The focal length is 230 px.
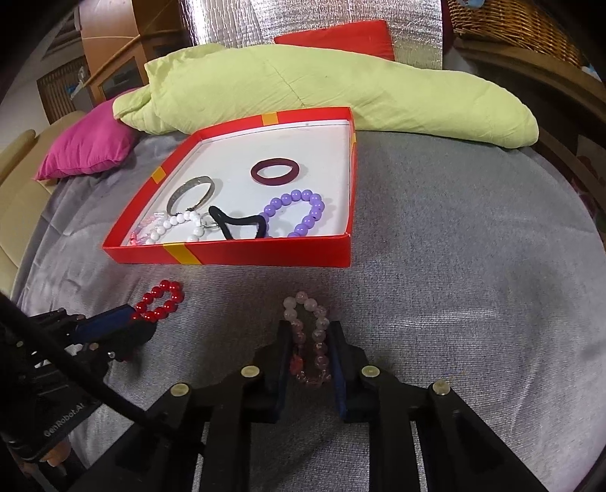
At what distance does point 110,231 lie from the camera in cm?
19.9

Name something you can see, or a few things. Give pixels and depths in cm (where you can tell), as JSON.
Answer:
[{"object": "grey bedspread", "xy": [454, 265], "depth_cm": 14.5}, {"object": "pale pink bead bracelet", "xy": [306, 307]}]

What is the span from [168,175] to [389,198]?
30.5 cm

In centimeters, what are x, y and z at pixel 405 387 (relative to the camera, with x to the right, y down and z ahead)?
(3.4, 4.3, 6.8)

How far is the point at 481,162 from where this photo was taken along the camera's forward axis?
228 mm

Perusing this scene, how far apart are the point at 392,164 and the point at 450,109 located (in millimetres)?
157

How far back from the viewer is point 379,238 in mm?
167

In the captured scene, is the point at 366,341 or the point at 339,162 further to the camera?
the point at 339,162

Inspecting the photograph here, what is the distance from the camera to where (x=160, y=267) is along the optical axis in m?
0.186

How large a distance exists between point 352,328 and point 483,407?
0.322 ft

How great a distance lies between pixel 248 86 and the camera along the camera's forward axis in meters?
0.274

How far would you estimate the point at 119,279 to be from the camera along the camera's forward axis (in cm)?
18.7

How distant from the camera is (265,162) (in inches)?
9.33

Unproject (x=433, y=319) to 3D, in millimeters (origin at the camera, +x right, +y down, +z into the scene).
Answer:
(77, 32, 124)

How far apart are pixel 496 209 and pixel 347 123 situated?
23.4 centimetres

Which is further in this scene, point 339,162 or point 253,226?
point 339,162

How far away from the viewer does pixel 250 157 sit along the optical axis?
269 millimetres

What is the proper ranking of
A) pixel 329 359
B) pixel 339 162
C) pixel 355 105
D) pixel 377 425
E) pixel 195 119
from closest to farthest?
pixel 377 425
pixel 329 359
pixel 339 162
pixel 355 105
pixel 195 119
